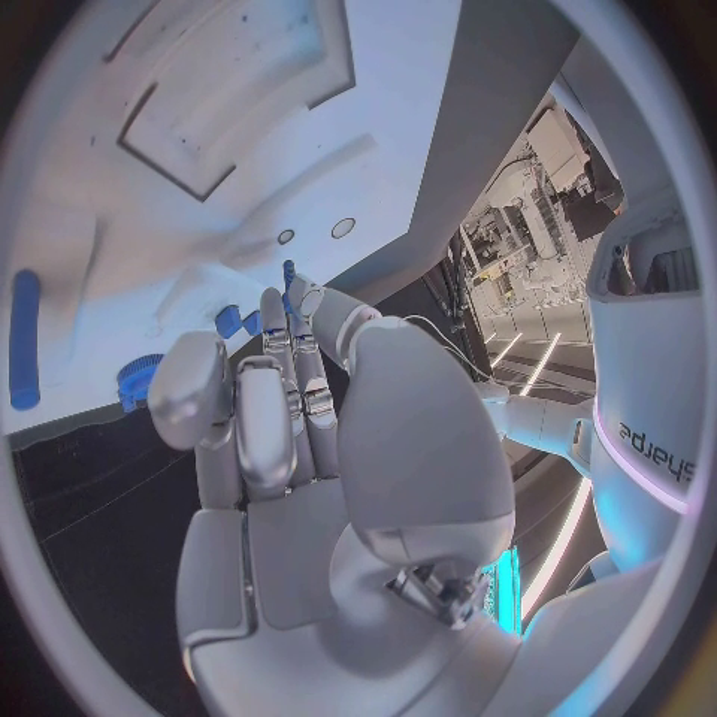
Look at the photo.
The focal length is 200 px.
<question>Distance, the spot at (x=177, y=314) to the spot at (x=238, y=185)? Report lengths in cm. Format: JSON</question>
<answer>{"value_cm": 10.0}</answer>
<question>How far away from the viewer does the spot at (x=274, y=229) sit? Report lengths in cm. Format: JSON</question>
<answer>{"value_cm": 11.4}</answer>
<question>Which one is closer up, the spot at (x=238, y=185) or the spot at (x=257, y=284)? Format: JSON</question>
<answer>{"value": "spot at (x=238, y=185)"}</answer>
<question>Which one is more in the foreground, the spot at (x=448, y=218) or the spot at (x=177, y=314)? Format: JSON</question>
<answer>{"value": "spot at (x=177, y=314)"}</answer>
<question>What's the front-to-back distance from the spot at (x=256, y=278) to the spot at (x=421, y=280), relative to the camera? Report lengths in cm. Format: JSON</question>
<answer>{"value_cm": 49.8}</answer>
